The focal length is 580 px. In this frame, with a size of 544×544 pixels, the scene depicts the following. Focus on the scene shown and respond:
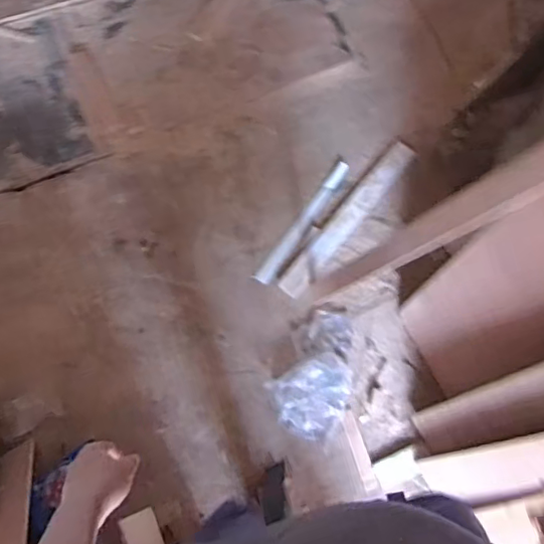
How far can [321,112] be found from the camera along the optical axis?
185.1 cm

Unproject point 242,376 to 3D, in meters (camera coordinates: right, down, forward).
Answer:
(-0.077, 0.274, 1.529)

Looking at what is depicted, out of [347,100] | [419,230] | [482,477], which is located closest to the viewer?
[482,477]

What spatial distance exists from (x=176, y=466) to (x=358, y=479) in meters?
0.463

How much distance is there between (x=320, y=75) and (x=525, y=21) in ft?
2.518

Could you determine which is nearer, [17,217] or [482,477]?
[482,477]

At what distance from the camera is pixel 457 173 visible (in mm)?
1749

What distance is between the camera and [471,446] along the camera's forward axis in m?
1.308

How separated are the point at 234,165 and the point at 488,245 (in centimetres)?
82.1

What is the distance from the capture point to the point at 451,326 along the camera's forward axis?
1.424 metres

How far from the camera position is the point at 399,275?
5.428ft

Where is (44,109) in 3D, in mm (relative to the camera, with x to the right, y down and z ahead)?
(-700, -501, 1786)

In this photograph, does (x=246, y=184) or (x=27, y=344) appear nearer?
(x=27, y=344)

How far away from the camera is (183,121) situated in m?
1.808

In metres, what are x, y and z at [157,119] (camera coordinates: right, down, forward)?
(-0.355, -0.473, 1.799)

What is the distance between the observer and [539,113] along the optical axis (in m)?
1.277

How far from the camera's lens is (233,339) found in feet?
5.121

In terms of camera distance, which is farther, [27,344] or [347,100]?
[347,100]

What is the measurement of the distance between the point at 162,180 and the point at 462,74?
41.87 inches

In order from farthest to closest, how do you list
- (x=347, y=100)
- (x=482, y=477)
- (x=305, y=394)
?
(x=347, y=100), (x=305, y=394), (x=482, y=477)

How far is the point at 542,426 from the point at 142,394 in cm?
95.2

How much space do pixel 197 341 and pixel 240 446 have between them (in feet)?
0.977

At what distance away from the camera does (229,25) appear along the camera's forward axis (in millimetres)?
1968
